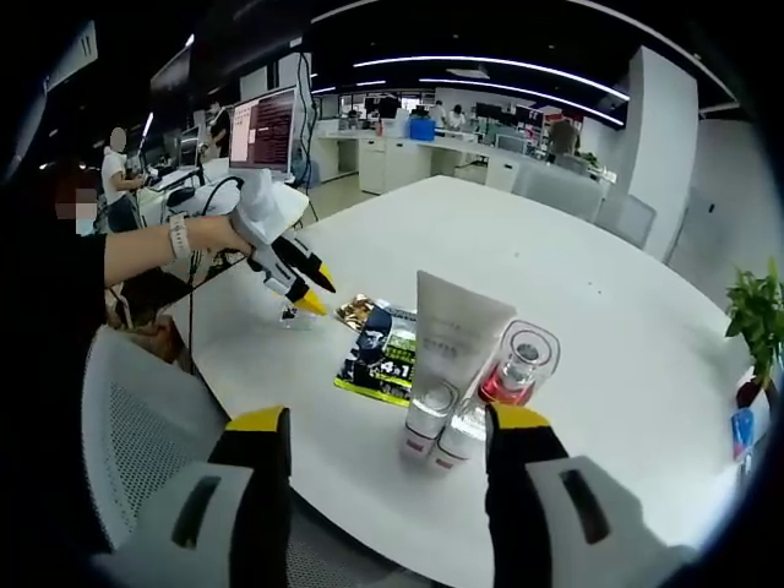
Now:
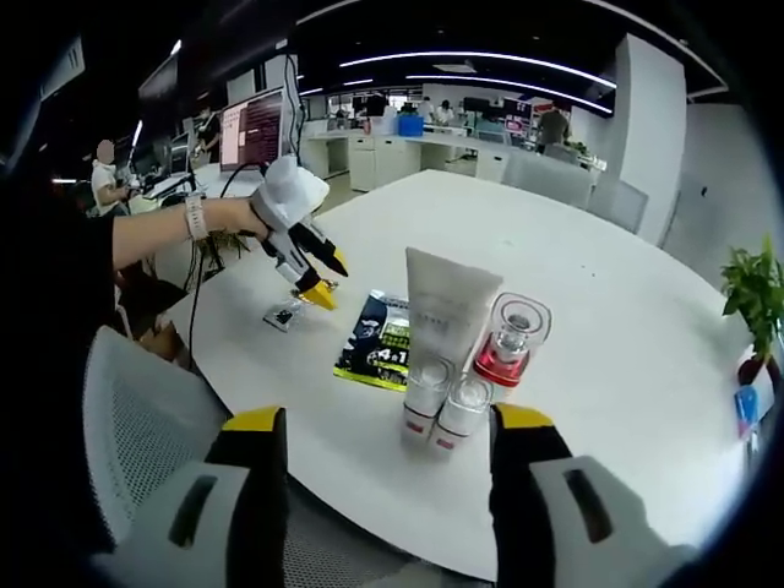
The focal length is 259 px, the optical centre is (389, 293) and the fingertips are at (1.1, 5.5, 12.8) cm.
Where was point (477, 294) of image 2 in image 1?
[487, 323]
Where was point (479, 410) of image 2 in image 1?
[480, 436]
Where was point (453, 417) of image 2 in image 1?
[454, 440]
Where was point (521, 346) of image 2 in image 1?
[527, 376]
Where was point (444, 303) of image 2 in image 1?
[453, 329]
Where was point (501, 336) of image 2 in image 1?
[508, 365]
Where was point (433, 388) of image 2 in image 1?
[435, 413]
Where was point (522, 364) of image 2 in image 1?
[527, 393]
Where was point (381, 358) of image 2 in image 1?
[383, 371]
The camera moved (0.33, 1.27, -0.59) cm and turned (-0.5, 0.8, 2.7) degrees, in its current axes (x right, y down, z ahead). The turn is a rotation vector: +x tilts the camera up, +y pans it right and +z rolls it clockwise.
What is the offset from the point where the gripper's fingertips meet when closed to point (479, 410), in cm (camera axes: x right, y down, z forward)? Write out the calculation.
Match in image 1: (480, 436)
Lens distortion: too large to triangulate
Estimated depth ≈ 14.9 cm
Right of the camera ≈ 5.9 cm
Down from the camera ≈ 7.7 cm
Offset = (right, down, depth) − fingertips = (5.9, 7.7, 14.9) − (1.1, 5.5, 12.8) = (4.8, 2.2, 2.1) cm
Is that point where the fingertips would close? no
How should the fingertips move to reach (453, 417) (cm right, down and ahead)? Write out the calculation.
Match in image 1: (454, 440)
Lens distortion: too large to triangulate
Estimated depth ≈ 15.4 cm
Right of the camera ≈ 4.3 cm
Down from the camera ≈ 8.2 cm
Offset = (right, down, depth) − fingertips = (4.3, 8.2, 15.4) − (1.1, 5.5, 12.8) = (3.2, 2.7, 2.6) cm
Is that point where the fingertips would close? no
